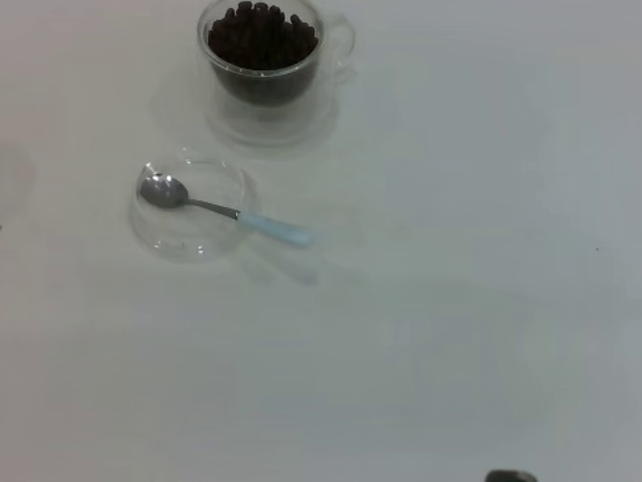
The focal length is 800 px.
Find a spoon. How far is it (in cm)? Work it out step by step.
Location: (163, 191)
Opposite edges: (142, 184), (312, 241)
Apparent size = sqrt((312 - 142)^2 + (241 - 184)^2) = 179 px
Real size ≈ 12.8 cm
Distance from the camera = focal length * real size / apparent size = 800 * 12.8 / 179 = 57.2 cm
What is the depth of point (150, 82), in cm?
62.0
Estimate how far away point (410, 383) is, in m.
0.50
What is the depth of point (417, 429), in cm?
48.7
